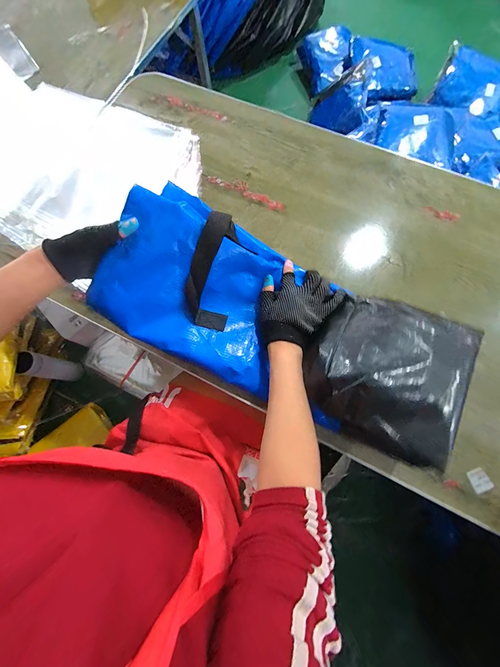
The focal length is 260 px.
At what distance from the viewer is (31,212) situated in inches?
20.90

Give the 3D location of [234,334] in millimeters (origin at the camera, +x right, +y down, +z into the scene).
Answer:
(-26, 1, 440)

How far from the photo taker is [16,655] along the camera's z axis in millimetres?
122

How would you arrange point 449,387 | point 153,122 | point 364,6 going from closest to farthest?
point 449,387 → point 153,122 → point 364,6

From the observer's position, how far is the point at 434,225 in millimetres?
505

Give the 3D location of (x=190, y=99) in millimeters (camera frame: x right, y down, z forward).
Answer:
(-140, -549, 619)

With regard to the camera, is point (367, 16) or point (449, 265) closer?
point (449, 265)

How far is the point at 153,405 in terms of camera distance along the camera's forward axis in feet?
1.642

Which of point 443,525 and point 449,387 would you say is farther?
point 443,525

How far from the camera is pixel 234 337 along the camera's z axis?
43.8 cm

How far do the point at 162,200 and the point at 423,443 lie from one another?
44.6 centimetres

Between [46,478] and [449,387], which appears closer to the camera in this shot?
[46,478]

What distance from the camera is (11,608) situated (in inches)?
5.20

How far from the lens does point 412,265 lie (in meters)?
0.481

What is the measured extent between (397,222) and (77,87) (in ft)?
2.599

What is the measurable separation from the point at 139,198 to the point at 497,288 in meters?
0.600

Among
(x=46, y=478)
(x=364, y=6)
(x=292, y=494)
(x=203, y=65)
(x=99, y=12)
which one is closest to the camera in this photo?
(x=46, y=478)

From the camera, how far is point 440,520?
0.633m

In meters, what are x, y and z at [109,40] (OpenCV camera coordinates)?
(-0.367, -0.768, 0.691)

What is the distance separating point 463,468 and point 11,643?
1.686ft

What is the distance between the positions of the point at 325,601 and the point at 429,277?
0.486m

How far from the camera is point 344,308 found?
0.422 m

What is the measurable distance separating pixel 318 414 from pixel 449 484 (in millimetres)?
218
